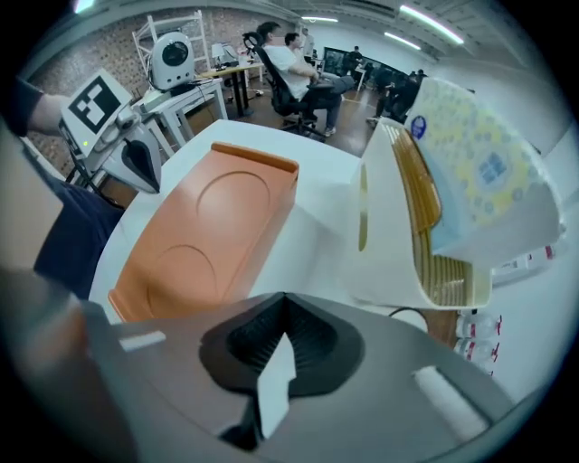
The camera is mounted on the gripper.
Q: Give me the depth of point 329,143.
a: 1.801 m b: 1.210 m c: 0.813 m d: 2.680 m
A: b
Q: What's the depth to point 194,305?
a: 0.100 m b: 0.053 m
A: a
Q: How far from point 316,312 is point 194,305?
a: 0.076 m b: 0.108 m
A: b
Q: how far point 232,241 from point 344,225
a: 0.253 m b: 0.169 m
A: b
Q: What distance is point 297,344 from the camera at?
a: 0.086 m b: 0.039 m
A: a
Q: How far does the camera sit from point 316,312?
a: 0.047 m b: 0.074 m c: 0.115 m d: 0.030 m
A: b
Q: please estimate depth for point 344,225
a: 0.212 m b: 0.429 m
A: a
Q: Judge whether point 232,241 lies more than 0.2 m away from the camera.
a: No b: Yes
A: a
